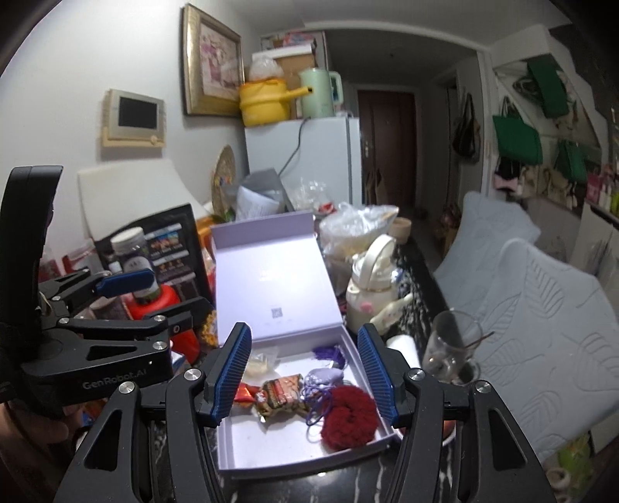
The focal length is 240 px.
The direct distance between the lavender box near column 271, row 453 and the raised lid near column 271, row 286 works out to 11.9 inches.
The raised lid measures 8.8 inches across.
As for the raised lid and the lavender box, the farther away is the raised lid.
